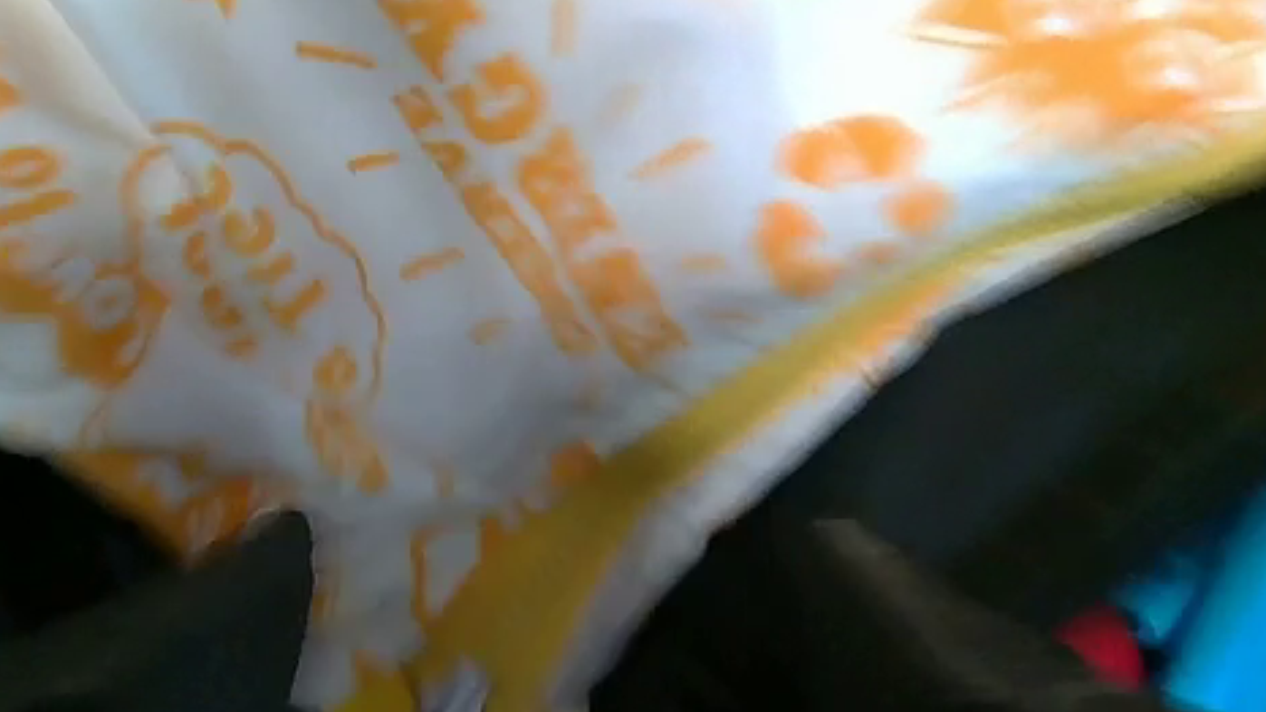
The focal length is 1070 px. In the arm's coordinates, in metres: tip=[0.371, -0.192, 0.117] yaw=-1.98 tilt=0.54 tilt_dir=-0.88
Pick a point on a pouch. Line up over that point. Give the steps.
Pouch: at (566, 167)
Spot straight below the gripper: (522, 465)
Error right in the image ≈ 0.007 m
Error up in the image ≈ 0.048 m
Image right, in the arm's axes = (cos(yaw), sin(yaw)) = (cos(-1.98), sin(-1.98)) = (-0.398, -0.917)
Image up, in the arm's axes = (-sin(yaw), cos(yaw)) = (0.917, -0.398)
Move = error right × image right + error up × image up = 0.007 × (-0.398, -0.917) + 0.048 × (0.917, -0.398) = (0.041, -0.026) m
New position = tip + move = (0.371, -0.192) + (0.041, -0.026) = (0.412, -0.218) m
Length of the move = √(0.041² + (-0.026)²) = 0.049 m
Lined up already (within 0.02 m)? 0.049 ≥ 0.02, so no
